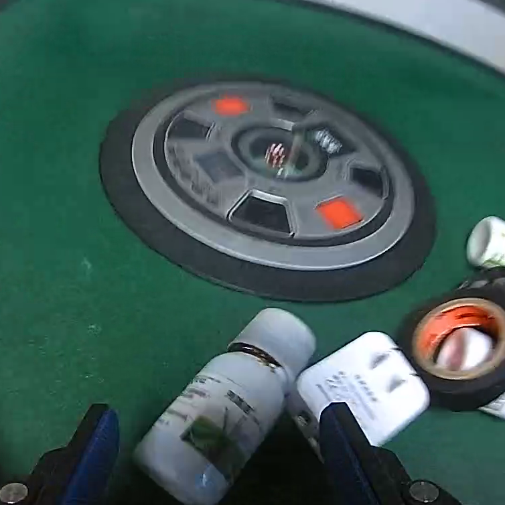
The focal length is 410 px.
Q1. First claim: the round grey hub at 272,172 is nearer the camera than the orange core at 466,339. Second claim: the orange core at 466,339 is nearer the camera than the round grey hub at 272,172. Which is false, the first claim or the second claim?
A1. The first claim

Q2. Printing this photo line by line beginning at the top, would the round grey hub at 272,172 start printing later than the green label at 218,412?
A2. No

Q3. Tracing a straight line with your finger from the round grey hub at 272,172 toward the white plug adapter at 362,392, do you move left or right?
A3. Right

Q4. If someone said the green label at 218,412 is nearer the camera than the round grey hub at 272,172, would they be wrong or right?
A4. Right

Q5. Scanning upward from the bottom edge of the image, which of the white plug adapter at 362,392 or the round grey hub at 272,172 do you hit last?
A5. The round grey hub

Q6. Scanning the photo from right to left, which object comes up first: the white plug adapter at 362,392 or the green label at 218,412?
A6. The white plug adapter

